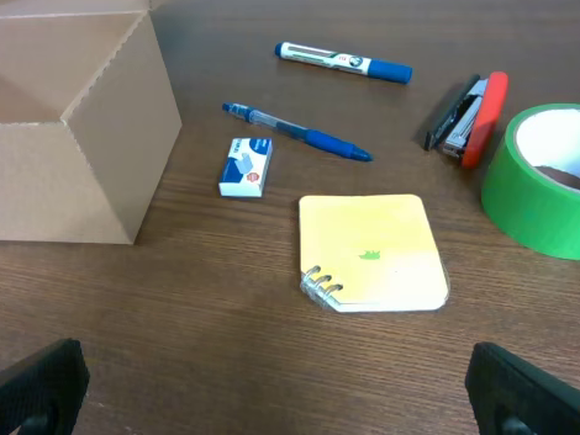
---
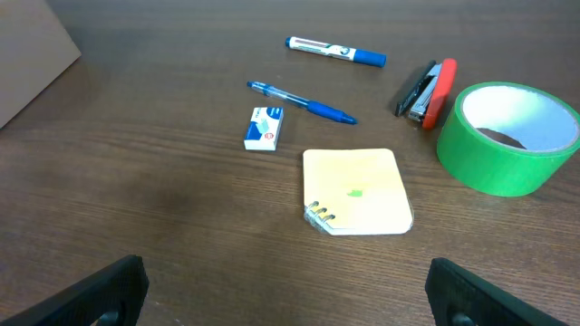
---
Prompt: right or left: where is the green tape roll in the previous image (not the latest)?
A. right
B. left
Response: A

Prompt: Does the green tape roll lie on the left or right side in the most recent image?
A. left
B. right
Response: B

